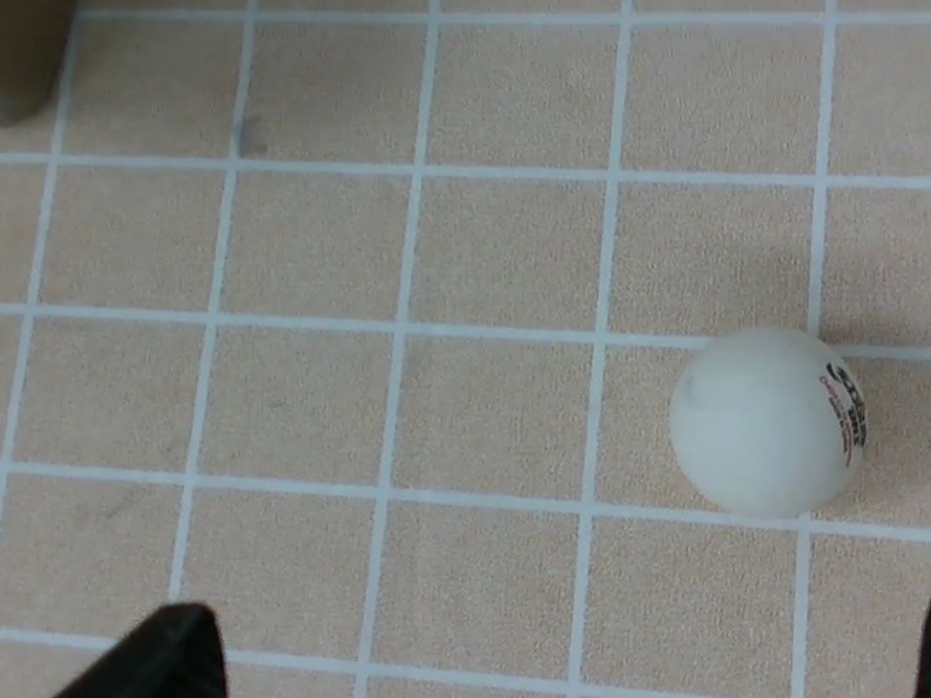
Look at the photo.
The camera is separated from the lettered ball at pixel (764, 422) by 248mm.
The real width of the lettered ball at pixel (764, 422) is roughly 38mm.
